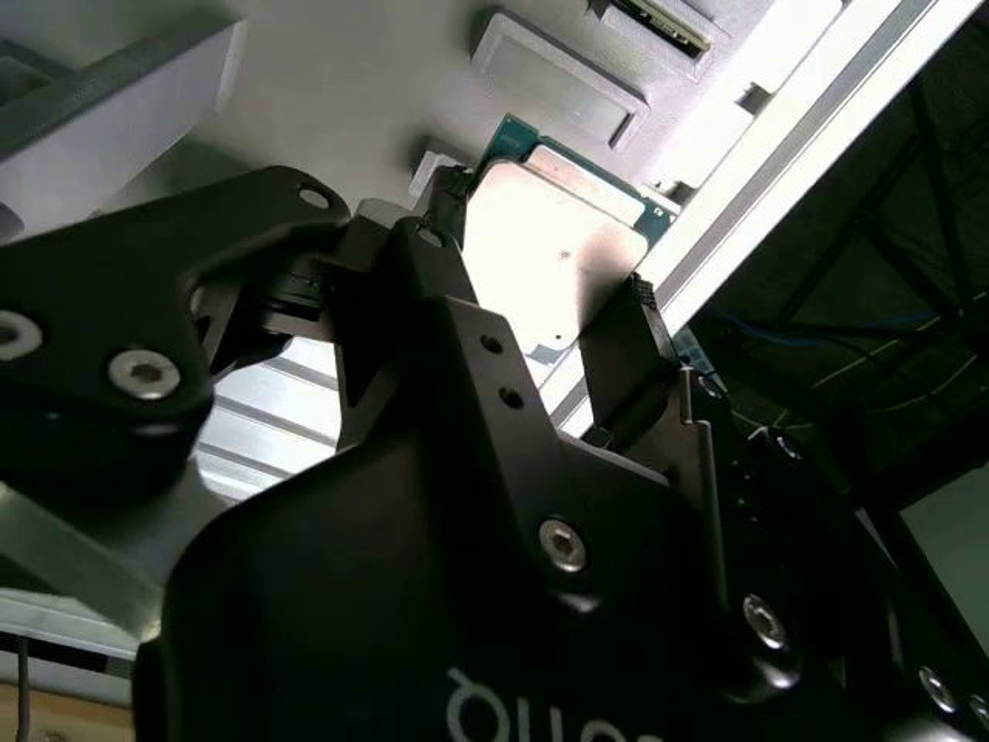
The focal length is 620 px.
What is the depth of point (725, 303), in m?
1.224
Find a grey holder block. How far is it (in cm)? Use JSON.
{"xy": [84, 132], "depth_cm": 12.4}
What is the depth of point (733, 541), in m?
0.085
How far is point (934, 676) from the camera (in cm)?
8.6
